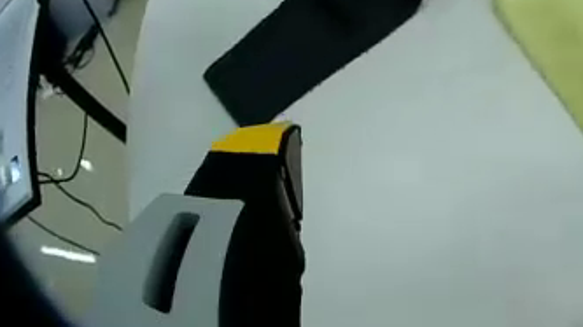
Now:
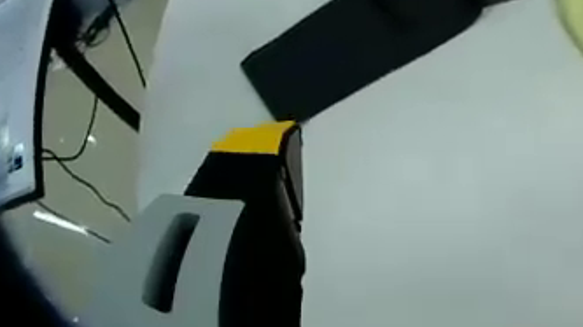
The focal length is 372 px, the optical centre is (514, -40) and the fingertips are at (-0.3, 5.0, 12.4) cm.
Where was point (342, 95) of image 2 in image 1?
[295, 97]
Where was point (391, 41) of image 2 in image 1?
[336, 39]
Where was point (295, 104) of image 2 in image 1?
[256, 111]
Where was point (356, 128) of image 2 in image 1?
[313, 129]
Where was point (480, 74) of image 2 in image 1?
[418, 66]
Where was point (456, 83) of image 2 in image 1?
[395, 76]
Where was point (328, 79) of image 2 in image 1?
[282, 83]
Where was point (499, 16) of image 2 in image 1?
[436, 7]
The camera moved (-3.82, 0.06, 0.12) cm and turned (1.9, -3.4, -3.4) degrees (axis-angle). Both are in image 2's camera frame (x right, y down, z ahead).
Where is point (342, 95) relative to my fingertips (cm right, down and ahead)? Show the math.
Same point in image 1: (295, 97)
Lens distortion: too large to triangulate
Depth ≈ 24.3 cm
Right of the camera ≈ -12.8 cm
Down from the camera ≈ 10.1 cm
Offset = (right, down, depth) - fingertips = (-12.8, 10.1, 24.3) - (-0.3, 5.0, 12.4) = (-12.5, 5.1, 11.9) cm
Is that point where the fingertips would close? no
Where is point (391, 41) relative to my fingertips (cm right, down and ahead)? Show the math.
Same point in image 1: (336, 39)
Lens distortion: too large to triangulate
Depth ≈ 28.3 cm
Right of the camera ≈ -9.9 cm
Down from the camera ≈ 6.5 cm
Offset = (right, down, depth) - fingertips = (-9.9, 6.5, 28.3) - (-0.3, 5.0, 12.4) = (-9.6, 1.5, 15.9) cm
Is that point where the fingertips would close? no
